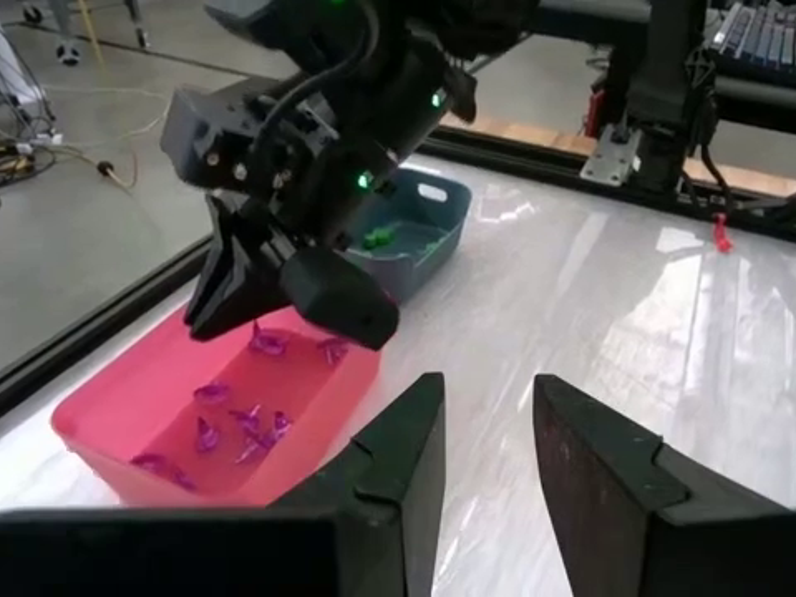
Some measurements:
Aligning the TCP with the thin purple trinket near (266,342) requires a shift to the left.
With the gripper as reference, the pink bin near (130,413) sits to the left.
Looking down the gripper's axis, the fingertips are behind the pink bin near (130,413) by 19.2 centimeters.
The axial distance from the jaws to the thin purple trinket near (266,342) is 28.7 centimeters.
